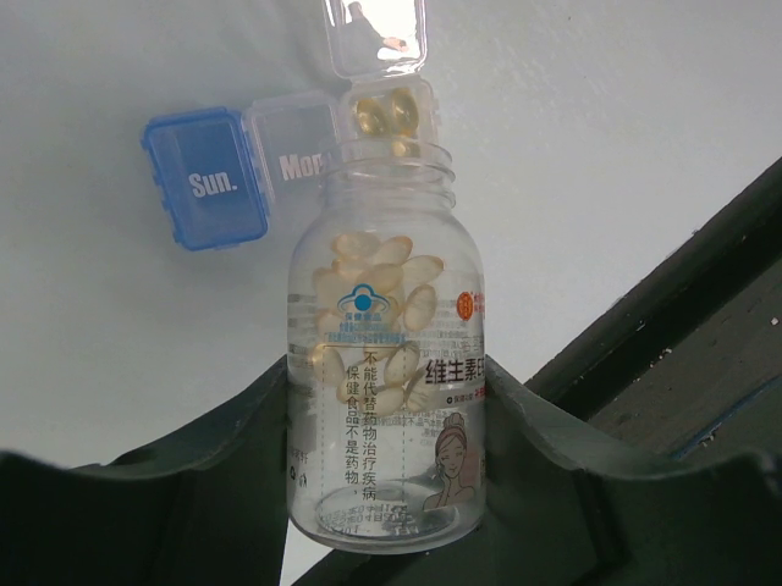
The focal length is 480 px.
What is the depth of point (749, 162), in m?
0.196
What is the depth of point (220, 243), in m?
0.144
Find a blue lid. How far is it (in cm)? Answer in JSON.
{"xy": [199, 151], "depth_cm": 13.3}
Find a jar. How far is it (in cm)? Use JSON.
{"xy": [386, 390], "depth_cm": 10.5}
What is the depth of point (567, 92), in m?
0.169
